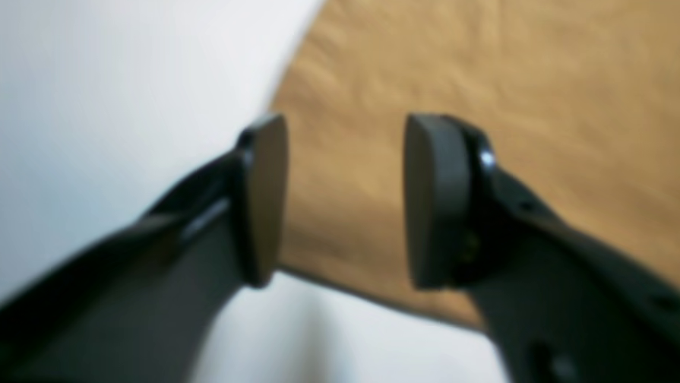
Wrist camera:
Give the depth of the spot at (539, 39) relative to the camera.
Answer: about 230 mm
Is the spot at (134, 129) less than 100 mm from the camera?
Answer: no
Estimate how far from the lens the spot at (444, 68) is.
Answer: about 224 mm
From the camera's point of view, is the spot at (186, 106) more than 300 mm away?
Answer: no
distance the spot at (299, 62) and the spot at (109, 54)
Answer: about 97 mm
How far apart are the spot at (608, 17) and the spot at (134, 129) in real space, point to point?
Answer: about 273 mm
